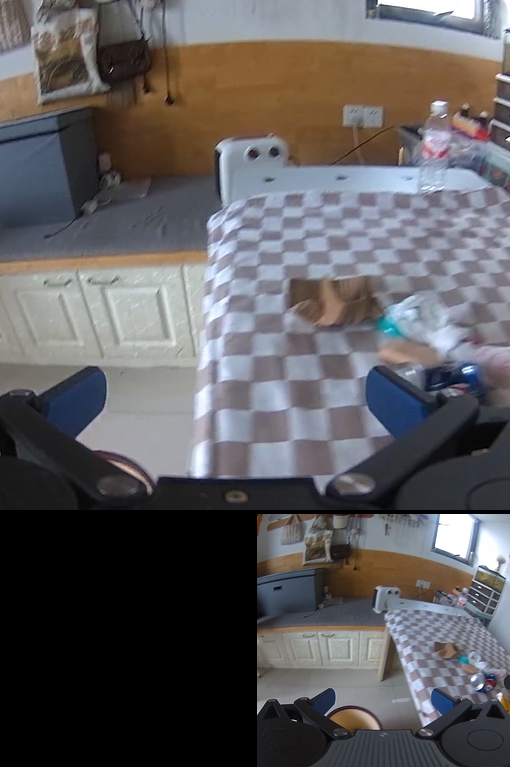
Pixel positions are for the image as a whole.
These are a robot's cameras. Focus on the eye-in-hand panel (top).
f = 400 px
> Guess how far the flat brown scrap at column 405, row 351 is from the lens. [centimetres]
approx. 42.6 centimetres
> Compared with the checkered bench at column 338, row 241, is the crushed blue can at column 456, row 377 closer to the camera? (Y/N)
Y
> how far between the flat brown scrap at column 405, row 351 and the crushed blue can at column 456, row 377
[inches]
approx. 3.2 inches
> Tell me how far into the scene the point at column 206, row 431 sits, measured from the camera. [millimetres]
approx. 357 millimetres
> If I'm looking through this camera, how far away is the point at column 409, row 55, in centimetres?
approx. 141.1 centimetres
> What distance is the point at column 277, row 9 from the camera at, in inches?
approx. 51.9 inches
